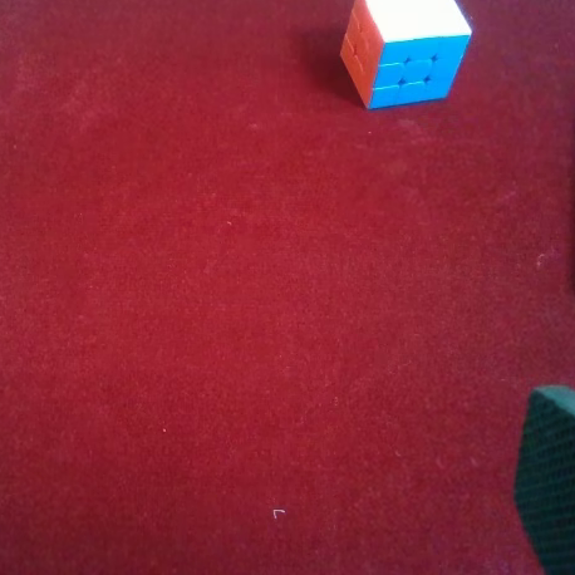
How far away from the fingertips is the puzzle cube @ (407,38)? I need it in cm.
40 cm

